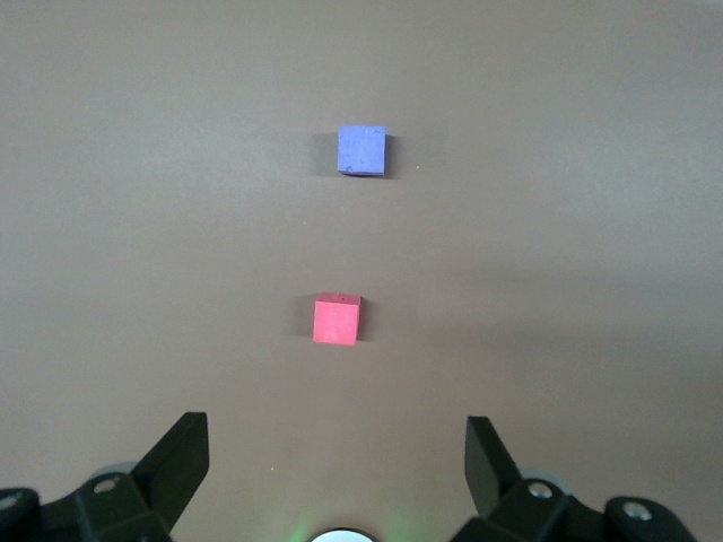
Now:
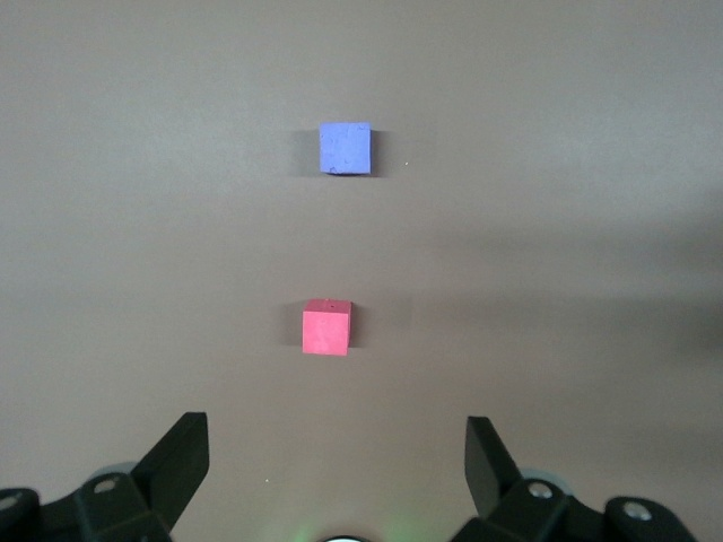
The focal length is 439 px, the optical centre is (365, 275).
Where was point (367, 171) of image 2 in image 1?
[381, 172]
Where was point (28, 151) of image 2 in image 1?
[67, 145]
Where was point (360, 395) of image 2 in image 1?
[366, 388]
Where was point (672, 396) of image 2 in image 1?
[670, 401]
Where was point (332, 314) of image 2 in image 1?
[343, 305]
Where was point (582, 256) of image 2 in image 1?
[583, 260]
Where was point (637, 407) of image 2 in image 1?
[635, 409]
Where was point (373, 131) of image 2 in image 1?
[387, 135]
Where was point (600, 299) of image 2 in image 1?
[600, 302]
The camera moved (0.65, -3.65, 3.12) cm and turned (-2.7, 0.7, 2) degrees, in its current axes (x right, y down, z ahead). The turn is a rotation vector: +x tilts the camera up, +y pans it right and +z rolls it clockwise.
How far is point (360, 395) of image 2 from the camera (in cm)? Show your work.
Same point in image 1: (366, 388)
Lens distortion: small
Without the rotation = (366, 388) rotated by (2.7, -0.7, -2) degrees = (364, 366)
Shift in y = 366 - 395 = -29 px
Pixels from centre = 366 - 275 = 91 px
Depth = (focal length × move down - pixels from centre × move ahead) / shift = (439 × (-3.65) - 91 × 3.12) / (-29) = (-1602.35 - 283.92) / (-29) = -1886.27 / (-29) = 65.0 cm
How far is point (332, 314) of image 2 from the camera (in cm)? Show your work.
Same point in image 1: (343, 305)
Lens distortion: small
Without the rotation = (343, 305) rotated by (2.7, -0.7, -2) degrees = (338, 285)
Shift in y = 285 - 314 = -29 px
Pixels from centre = 285 - 275 = 10 px
Depth = (focal length × move down - pixels from centre × move ahead) / shift = (439 × (-3.65) - 10 × 3.12) / (-29) = (-1602.35 - 31.2) / (-29) = -1633.55 / (-29) = 56.3 cm
